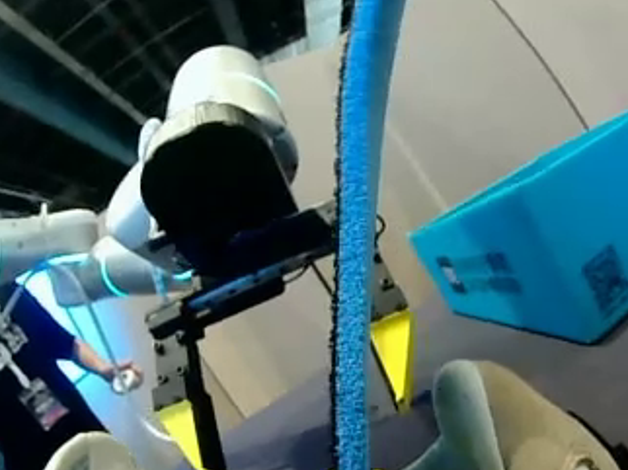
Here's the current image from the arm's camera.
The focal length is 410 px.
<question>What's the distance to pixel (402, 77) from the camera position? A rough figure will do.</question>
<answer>181 cm</answer>
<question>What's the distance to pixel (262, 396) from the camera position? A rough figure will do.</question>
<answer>184 cm</answer>
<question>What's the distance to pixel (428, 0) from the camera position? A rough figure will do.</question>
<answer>174 cm</answer>
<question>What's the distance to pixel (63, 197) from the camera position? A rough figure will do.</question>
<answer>581 cm</answer>
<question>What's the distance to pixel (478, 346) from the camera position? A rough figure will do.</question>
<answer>42 cm</answer>
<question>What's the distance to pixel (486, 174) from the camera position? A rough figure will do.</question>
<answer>174 cm</answer>
